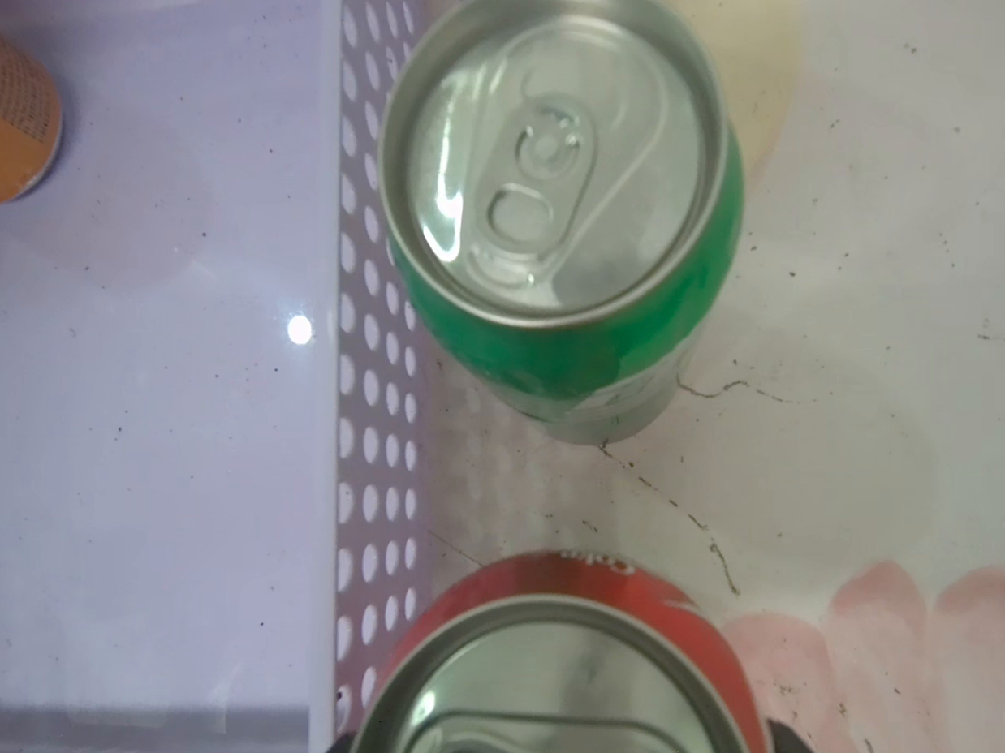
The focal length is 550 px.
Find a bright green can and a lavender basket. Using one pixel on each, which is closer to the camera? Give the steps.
Bright green can: pixel (558, 164), depth: about 8.7 cm
Lavender basket: pixel (109, 552), depth: about 21.1 cm
Comparison: 8.7 < 21.1
Answer: bright green can
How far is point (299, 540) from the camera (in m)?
0.20
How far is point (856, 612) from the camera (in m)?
0.18
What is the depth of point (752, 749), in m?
0.07
